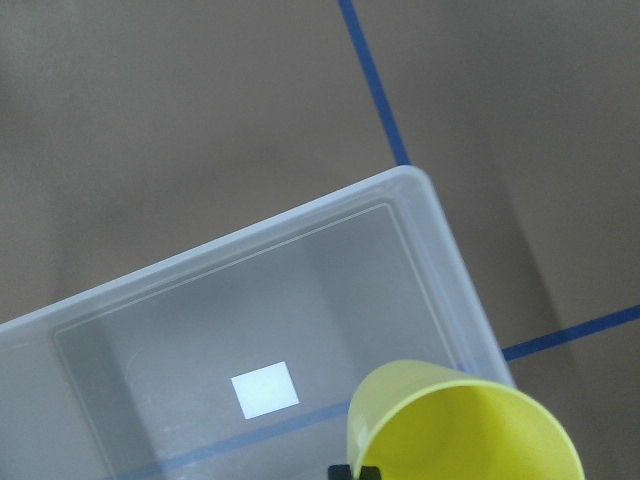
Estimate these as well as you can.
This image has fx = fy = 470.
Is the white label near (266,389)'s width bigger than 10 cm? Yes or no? no
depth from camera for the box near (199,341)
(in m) I'd say 0.369 m.
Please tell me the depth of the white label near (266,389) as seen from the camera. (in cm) 36.7 cm, roughly.
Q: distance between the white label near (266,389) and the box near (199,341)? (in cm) That's roughly 6.5 cm.
